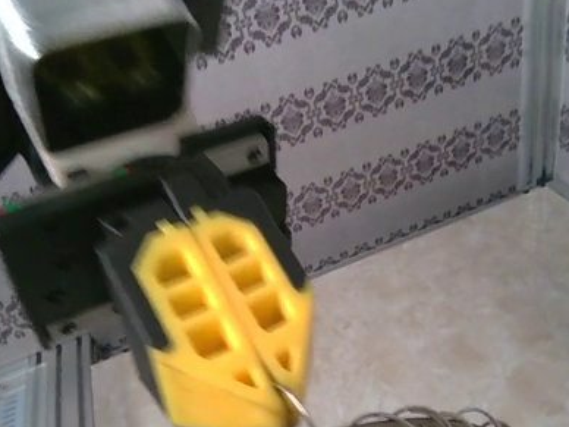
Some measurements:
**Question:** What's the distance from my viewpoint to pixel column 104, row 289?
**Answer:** approximately 19.8 cm

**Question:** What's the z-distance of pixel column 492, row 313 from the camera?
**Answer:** approximately 68.3 cm

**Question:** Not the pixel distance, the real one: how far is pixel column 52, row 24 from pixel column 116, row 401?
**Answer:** approximately 65.2 cm

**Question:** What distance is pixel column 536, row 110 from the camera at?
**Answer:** approximately 86.1 cm

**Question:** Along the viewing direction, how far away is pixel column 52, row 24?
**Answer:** approximately 13.3 cm

